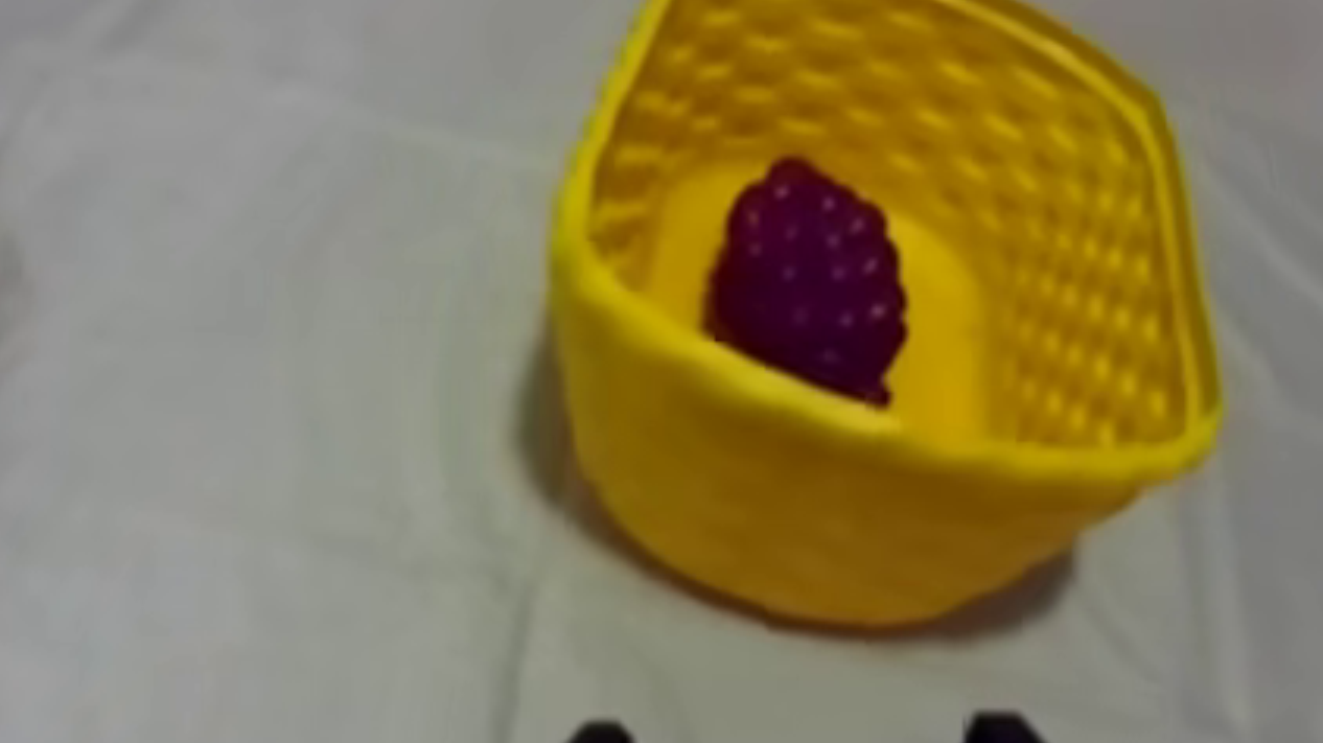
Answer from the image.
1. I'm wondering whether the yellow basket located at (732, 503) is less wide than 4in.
No
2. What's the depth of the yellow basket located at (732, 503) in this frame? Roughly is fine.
30cm
